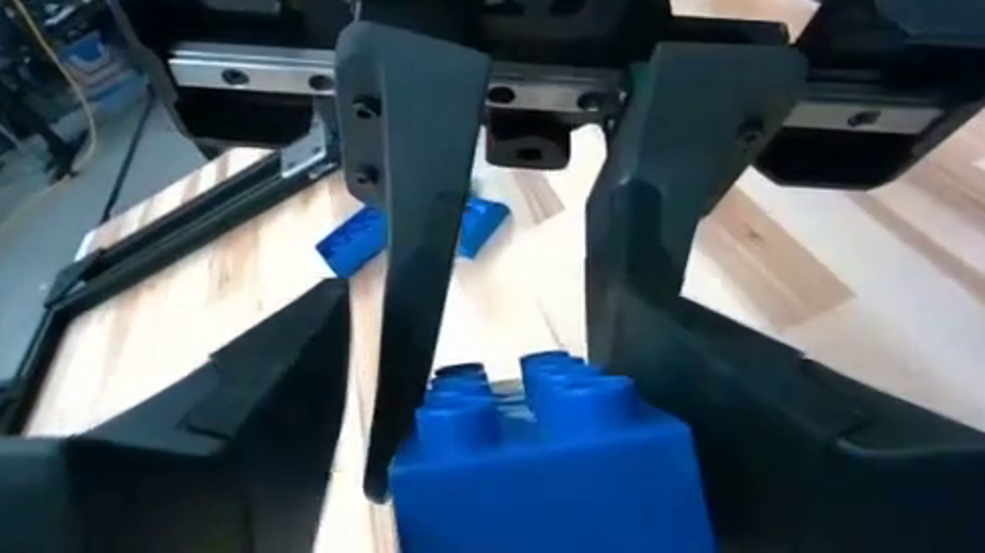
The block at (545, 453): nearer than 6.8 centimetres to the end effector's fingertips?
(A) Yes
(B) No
(A) Yes
